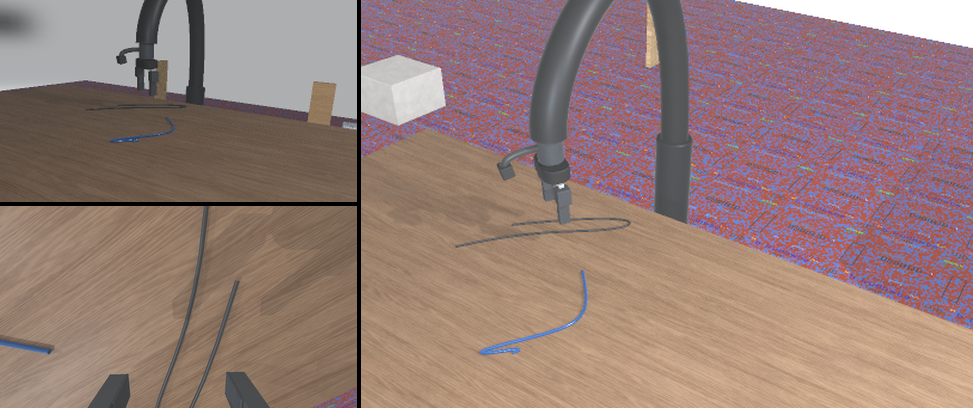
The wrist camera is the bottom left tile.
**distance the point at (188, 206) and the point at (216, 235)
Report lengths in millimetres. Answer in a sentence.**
The point at (188, 206) and the point at (216, 235) sit about 35 millimetres from each other.

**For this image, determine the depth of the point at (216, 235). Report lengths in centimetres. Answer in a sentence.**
The distance from the camera to the point at (216, 235) is 13.4 centimetres.

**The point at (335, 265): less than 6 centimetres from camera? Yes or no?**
no

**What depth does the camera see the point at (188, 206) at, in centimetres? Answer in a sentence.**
In camera coordinates, the point at (188, 206) has a depth of 12.7 centimetres.

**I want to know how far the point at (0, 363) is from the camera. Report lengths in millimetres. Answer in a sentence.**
In camera coordinates, the point at (0, 363) has a depth of 160 millimetres.

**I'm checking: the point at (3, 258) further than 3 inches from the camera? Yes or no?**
yes

